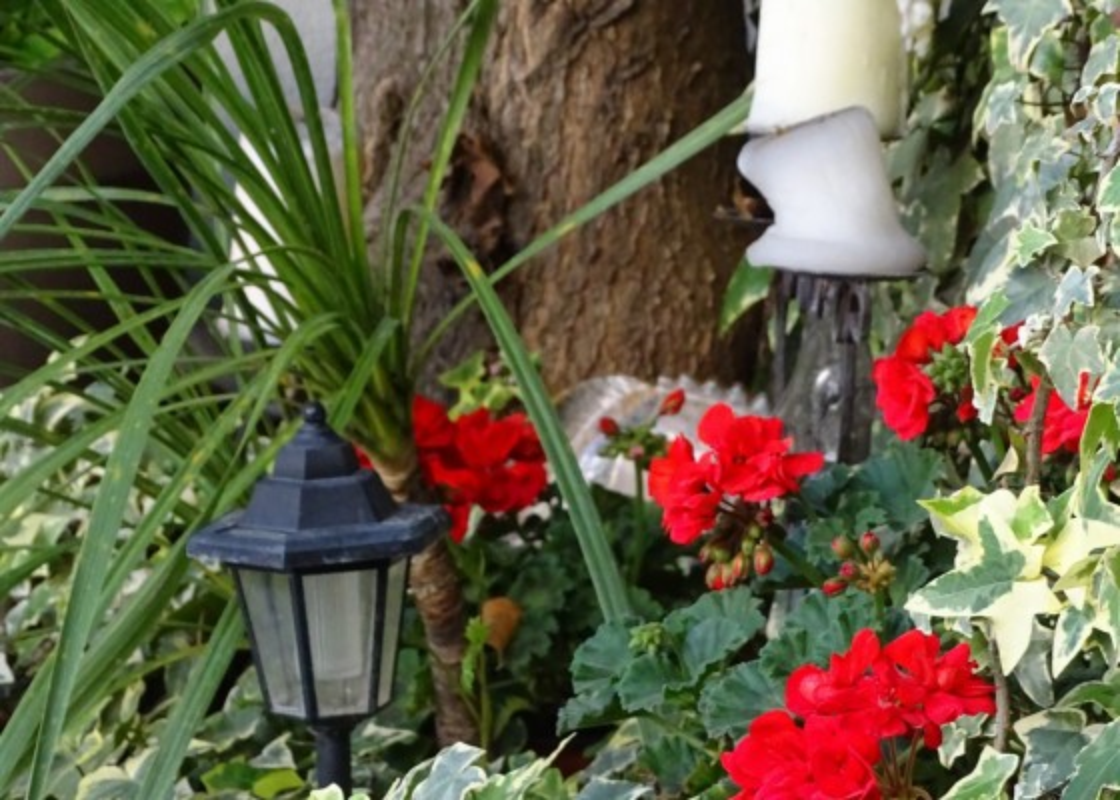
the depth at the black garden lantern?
Approximately 1.190 metres.
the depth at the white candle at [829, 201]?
Approximately 1.307 metres.
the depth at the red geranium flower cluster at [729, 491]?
Approximately 1.197 metres.
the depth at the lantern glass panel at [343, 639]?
Approximately 1.218 metres.
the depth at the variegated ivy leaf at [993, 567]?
Approximately 0.962 metres.
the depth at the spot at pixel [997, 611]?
Approximately 0.956 metres.
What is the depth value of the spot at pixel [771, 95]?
The camera is 1.347 metres from the spot at pixel [771, 95].
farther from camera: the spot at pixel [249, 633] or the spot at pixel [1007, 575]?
The spot at pixel [249, 633].
